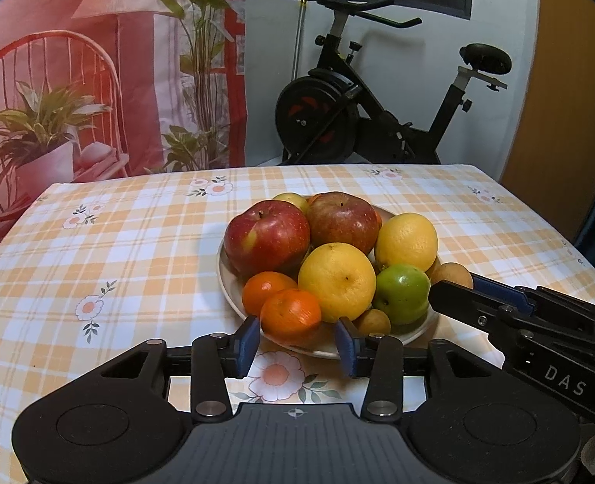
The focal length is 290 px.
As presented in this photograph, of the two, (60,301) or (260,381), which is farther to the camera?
(60,301)

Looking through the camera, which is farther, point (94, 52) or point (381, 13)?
point (381, 13)

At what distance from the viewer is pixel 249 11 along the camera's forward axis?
1.08 m

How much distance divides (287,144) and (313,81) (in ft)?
1.26

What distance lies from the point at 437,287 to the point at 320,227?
0.11 m

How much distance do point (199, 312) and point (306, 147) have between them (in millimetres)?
1315

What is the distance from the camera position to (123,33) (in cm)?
43.1

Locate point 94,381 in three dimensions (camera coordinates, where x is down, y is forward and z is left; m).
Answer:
(0.038, 0.059, 0.056)

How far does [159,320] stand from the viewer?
0.21 meters

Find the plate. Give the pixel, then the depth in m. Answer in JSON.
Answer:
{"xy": [414, 333], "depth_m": 0.185}

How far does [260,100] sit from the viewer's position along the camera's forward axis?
141.7cm

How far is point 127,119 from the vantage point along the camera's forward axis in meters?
0.56

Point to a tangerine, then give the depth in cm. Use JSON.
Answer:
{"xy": [290, 311], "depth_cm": 15.4}

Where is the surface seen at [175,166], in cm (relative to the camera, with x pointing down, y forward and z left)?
(-22.1, 77.1, 35.1)

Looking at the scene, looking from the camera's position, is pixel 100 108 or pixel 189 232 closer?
pixel 189 232

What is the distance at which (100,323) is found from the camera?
7.76 inches

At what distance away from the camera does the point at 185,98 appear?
2.305 ft

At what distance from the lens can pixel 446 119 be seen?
37.71 inches

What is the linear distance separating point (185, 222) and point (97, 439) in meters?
0.30
